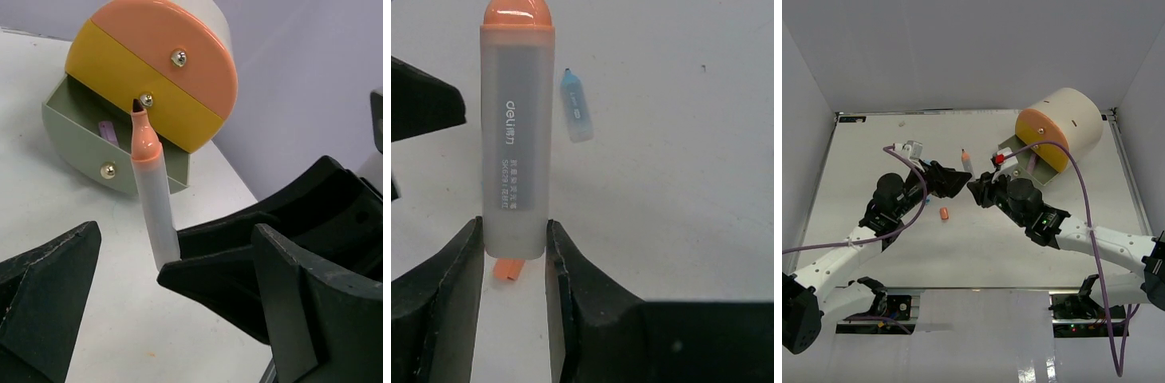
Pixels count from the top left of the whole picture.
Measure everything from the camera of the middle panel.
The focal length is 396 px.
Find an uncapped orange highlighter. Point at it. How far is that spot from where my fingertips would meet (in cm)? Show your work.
Where the fingertips would meet: at (515, 231), depth ≈ 14.9 cm
Uncapped orange highlighter: at (516, 132), depth ≈ 12.7 cm
Ahead = object depth − fingertip depth = 12.7 − 14.9 = -2.2 cm
Right of the fingertips ≈ 0.1 cm
Down from the fingertips ≈ -3.4 cm
Straight-line distance = √(ahead² + right² + down²) = √((-2.2)² + 0.1² + (-3.4)²) = 4.1 cm
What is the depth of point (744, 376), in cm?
3.1
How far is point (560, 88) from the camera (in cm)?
46.0
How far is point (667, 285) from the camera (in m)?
0.331
